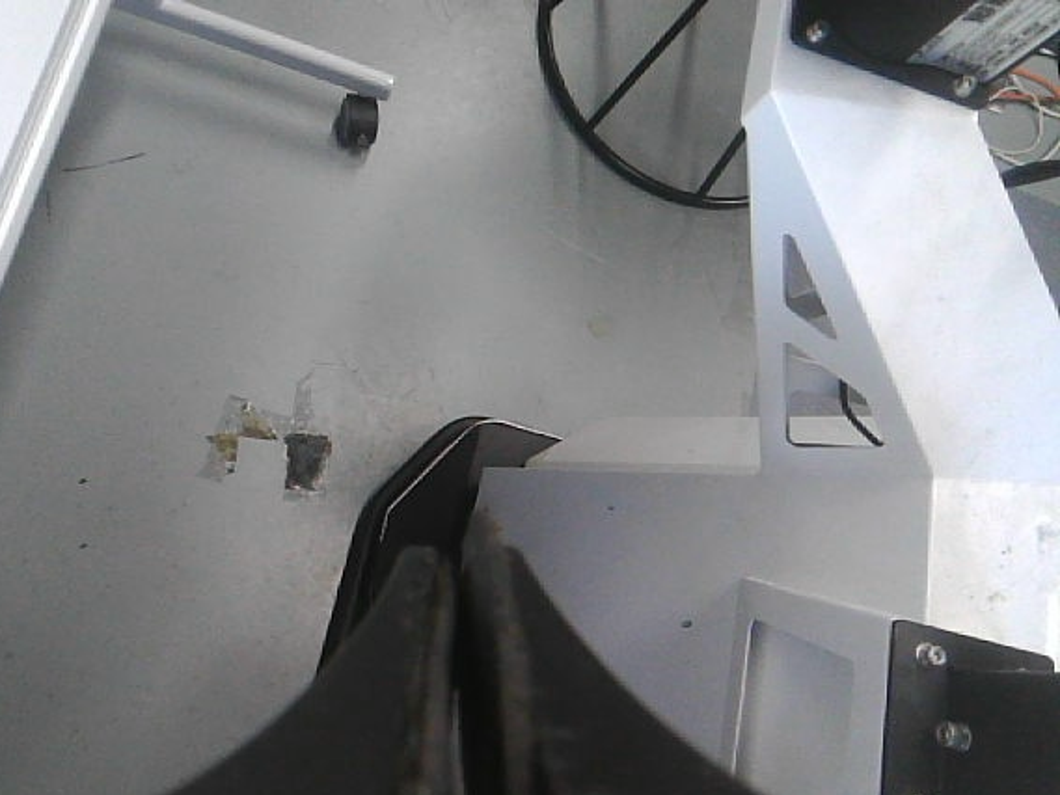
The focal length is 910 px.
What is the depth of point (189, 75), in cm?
110.4
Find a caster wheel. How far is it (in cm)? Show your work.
Pixel: (358, 116)
Endpoints: (355, 95), (355, 148)
Size in the image = 148 − 95 = 53 px
True size ≈ 6.1 cm
Depth = focal length × true size ÷ size in the image = 910 × 6.1 ÷ 53 = 104.7 cm
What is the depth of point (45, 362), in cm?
98.6
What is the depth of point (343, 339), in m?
1.078
